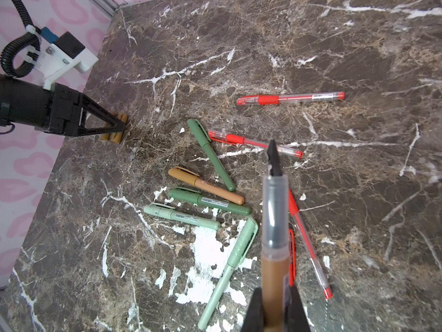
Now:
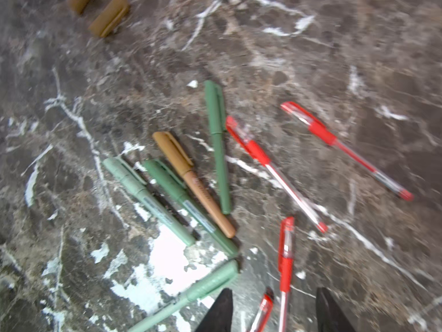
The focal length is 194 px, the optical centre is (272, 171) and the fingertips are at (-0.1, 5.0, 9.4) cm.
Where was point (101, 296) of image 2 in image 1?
[171, 312]
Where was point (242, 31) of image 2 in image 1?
[198, 83]
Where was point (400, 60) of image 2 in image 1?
[294, 32]
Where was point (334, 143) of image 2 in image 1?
[279, 99]
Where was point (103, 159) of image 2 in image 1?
[144, 212]
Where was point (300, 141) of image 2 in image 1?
[259, 115]
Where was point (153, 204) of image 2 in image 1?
[183, 215]
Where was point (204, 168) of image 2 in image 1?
[208, 173]
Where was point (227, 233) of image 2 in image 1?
[238, 201]
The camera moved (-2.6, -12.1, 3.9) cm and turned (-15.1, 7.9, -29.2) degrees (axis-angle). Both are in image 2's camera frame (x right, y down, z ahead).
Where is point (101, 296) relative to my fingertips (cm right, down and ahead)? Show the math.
In image 1: (171, 312)
Lens distortion: small
Without the rotation = (171, 312) rotated by (15.1, -7.9, 29.2) degrees = (104, 188)
Disparity in y = 188 − 296 = -108 px
Pixels from centre = 188 − 171 = 17 px
Depth = (focal length × move down − pixels from centre × move ahead) ÷ disparity = (194 × (-12.1) − 17 × 3.9) ÷ (-108) = (-2347.4 − 66.3) ÷ (-108) = -2413.7 ÷ (-108) = 22.3 cm
Right of the camera ≈ -19.9 cm
Down from the camera ≈ 13.4 cm
From the fingertips = (right, down, depth) − fingertips = (-19.9, 13.4, 22.3) − (-0.1, 5.0, 9.4) = (-19.8, 8.4, 12.9) cm
Would the fingertips close on that exact spot? no
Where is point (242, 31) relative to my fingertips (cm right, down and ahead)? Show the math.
In image 1: (198, 83)
Lens distortion: small
Without the rotation = (198, 83) rotated by (15.1, -7.9, 29.2) degrees = (230, -37)
Disparity in y = -37 − 31 = -68 px
Pixels from centre = -37 − 171 = -208 px
Depth = (focal length × move down − pixels from centre × move ahead) ÷ disparity = (194 × (-12.1) − (-208) × 3.9) ÷ (-68) = (-2347.4 − (-811.2)) ÷ (-68) = -1536.2 ÷ (-68) = 22.6 cm
Right of the camera ≈ -3.6 cm
Down from the camera ≈ -15.3 cm
From the fingertips = (right, down, depth) − fingertips = (-3.6, -15.3, 22.6) − (-0.1, 5.0, 9.4) = (-3.5, -20.3, 13.2) cm
Would the fingertips close on that exact spot? no
